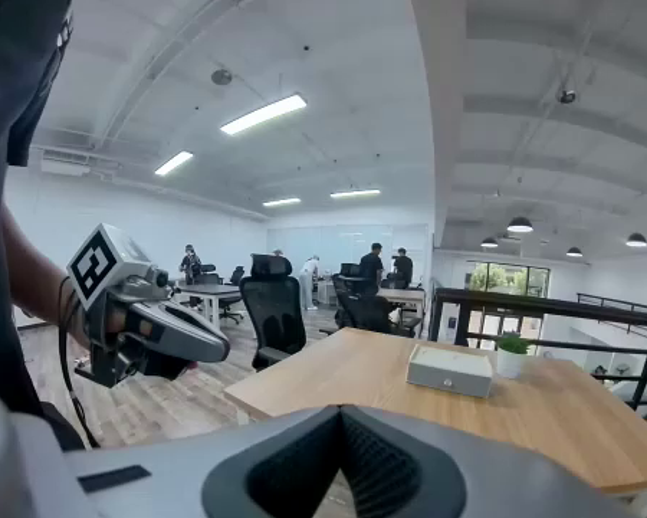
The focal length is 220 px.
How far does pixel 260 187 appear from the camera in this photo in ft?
20.51

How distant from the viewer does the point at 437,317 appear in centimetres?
111.5

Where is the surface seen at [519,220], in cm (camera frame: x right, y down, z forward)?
(370.9, -89.8, 329.7)

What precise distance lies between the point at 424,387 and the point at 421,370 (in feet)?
0.18

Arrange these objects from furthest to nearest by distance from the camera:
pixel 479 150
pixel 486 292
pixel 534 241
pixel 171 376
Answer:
pixel 534 241
pixel 479 150
pixel 486 292
pixel 171 376

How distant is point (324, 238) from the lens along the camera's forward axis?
6147mm

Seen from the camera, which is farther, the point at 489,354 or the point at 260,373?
the point at 489,354

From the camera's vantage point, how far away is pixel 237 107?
307.9 cm

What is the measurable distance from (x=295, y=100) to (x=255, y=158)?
2.86 metres

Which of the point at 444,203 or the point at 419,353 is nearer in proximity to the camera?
the point at 419,353

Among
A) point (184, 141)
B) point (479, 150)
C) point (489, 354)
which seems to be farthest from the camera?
point (184, 141)

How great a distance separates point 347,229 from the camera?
5.98 metres

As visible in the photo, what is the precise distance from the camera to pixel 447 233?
567.2 centimetres

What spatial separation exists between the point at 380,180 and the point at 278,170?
2.50m

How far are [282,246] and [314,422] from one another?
6620mm

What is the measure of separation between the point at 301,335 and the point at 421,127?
3.74 metres

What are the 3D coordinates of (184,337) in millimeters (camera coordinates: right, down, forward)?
(-139, 72, 186)

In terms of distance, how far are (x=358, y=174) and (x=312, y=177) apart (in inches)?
46.43

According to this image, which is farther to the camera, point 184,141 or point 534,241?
point 534,241

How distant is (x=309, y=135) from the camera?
12.913 feet

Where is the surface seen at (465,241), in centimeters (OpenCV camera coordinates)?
(394.6, -62.9, 545.5)

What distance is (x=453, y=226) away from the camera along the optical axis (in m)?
5.61

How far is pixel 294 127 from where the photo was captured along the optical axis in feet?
12.13
